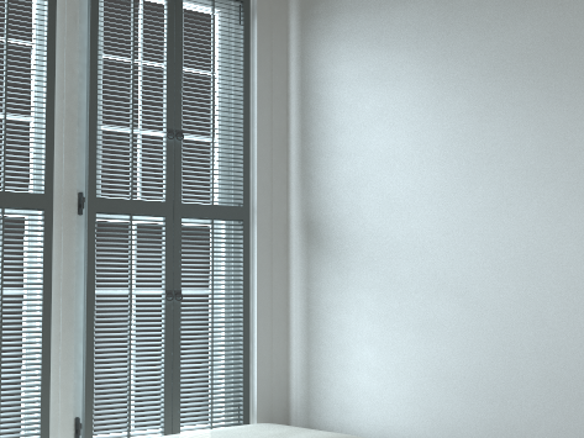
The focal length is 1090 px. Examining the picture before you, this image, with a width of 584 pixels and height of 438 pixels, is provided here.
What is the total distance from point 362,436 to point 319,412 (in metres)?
0.26

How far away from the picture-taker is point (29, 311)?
4036mm

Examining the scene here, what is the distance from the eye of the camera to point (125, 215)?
4363mm

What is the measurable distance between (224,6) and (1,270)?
1655mm

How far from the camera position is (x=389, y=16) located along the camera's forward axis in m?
4.63

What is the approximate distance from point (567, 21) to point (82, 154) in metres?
1.90

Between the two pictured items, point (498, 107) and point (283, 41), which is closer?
point (498, 107)

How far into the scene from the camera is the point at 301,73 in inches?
196

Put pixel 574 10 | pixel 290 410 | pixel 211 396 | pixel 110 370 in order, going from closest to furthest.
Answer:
pixel 574 10 < pixel 110 370 < pixel 211 396 < pixel 290 410

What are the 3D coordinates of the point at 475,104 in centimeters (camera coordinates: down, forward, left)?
(-44, 430, -71)

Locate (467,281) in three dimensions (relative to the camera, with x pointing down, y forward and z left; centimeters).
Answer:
(24, 430, -67)

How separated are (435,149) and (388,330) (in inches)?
30.1

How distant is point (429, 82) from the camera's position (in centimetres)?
447

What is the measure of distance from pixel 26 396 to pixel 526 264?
6.26ft

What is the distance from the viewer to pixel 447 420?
4.34 m

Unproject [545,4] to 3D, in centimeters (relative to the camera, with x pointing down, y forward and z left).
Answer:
(-79, 410, -92)

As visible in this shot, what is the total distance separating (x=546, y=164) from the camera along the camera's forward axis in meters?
4.07

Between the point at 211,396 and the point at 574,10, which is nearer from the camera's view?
the point at 574,10

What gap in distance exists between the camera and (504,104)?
13.8 ft

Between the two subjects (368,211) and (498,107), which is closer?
(498,107)

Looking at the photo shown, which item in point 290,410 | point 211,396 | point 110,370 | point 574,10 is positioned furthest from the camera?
point 290,410

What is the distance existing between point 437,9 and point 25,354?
2.12 meters

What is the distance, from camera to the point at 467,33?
4.34m
